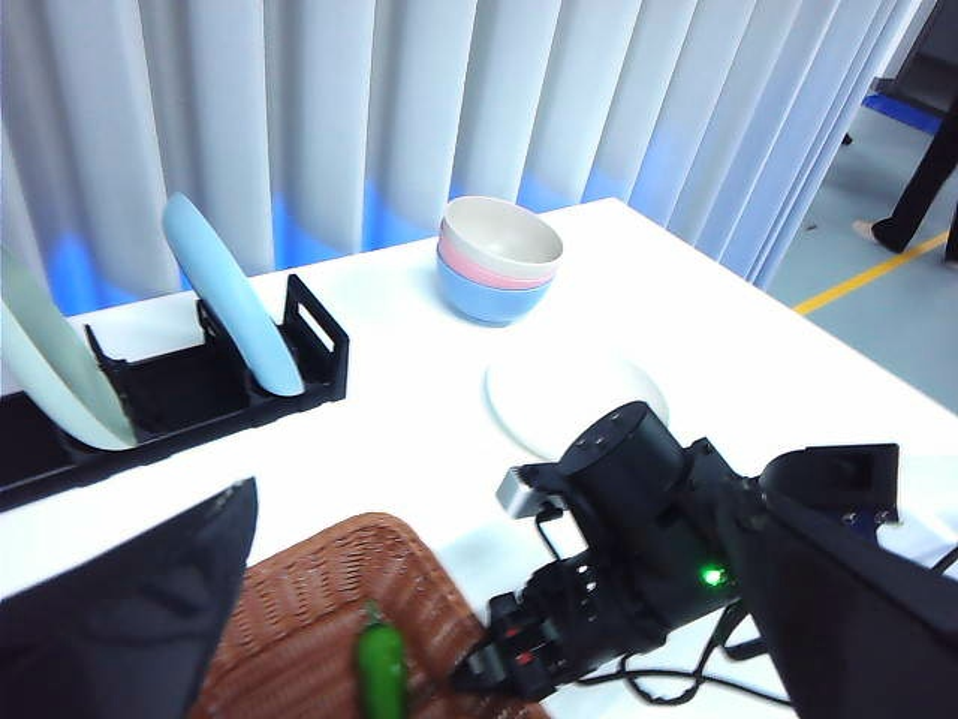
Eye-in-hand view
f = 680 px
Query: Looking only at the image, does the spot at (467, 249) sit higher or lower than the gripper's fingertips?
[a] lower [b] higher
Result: b
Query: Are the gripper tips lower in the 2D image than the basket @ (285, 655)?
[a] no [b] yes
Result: a
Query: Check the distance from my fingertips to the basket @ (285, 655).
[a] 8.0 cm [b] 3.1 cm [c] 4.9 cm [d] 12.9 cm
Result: a
